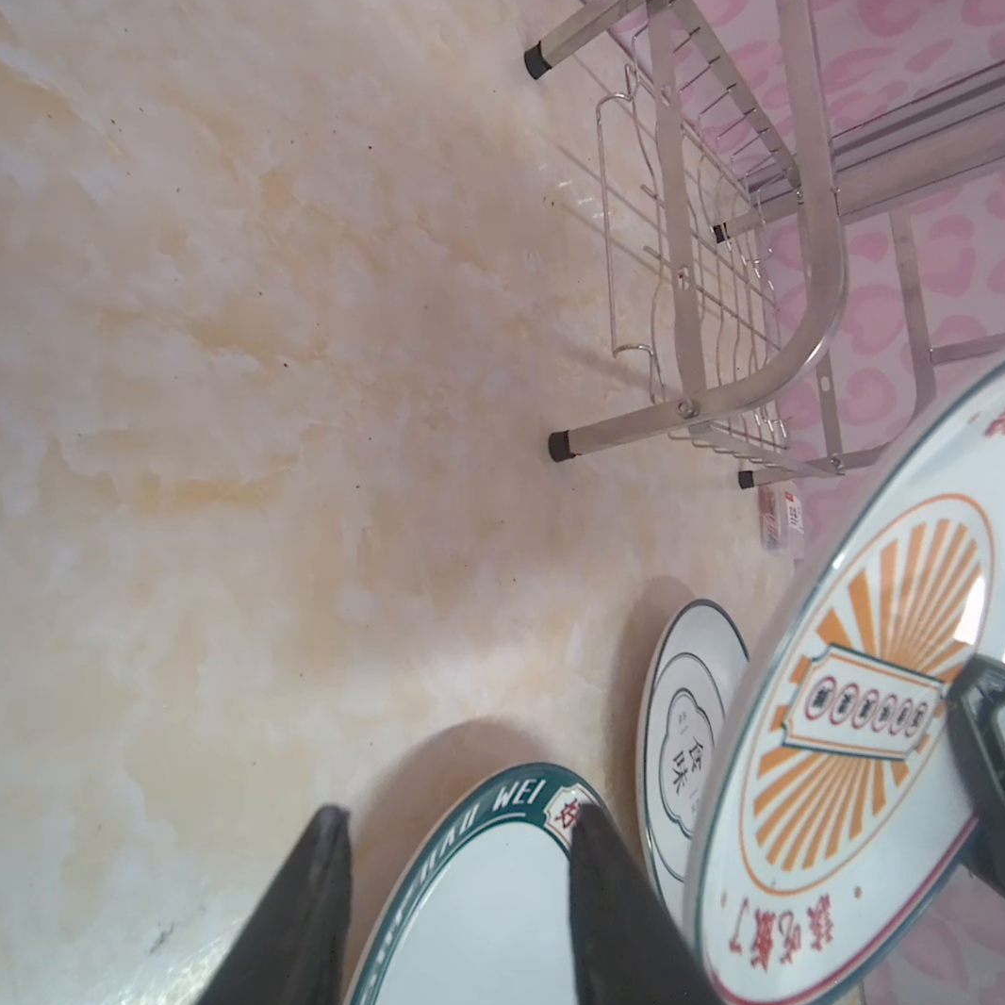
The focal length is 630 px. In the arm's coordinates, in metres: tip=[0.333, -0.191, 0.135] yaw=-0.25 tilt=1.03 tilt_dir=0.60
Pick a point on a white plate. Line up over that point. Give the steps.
White plate: at (966, 560)
Going straight down, the gripper lands at: (110, 752)
Gap right in the image ~ 0.150 m
Gap up in the image ~ 0.048 m
Image right, in the arm's axes = (cos(yaw), sin(yaw)) = (cos(-0.25), sin(-0.25)) = (0.969, -0.247)
Image up, in the arm's axes = (-sin(yaw), cos(yaw)) = (0.247, 0.969)
Move = gap right * image right + gap up * image up = 0.150 * (0.969, -0.247) + 0.048 * (0.247, 0.969) = (0.157, 0.009) m
Target = tip + move = (0.333, -0.191) + (0.157, 0.009) = (0.490, -0.182) m
Length of the move = sqrt(0.157**2 + 0.009**2) = 0.157 m
Lined up to begin with (within 0.02 m)? 0.157 >= 0.02, so no
